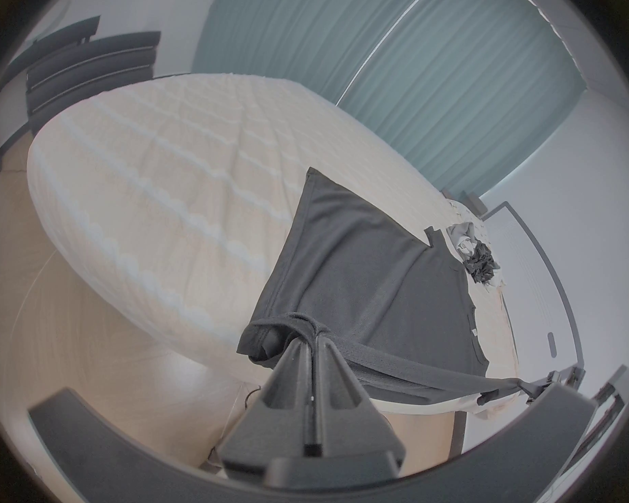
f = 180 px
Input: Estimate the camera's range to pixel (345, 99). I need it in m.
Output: approx. 1.207 m
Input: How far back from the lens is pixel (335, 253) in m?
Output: approx. 0.231 m
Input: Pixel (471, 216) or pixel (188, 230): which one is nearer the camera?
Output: pixel (188, 230)
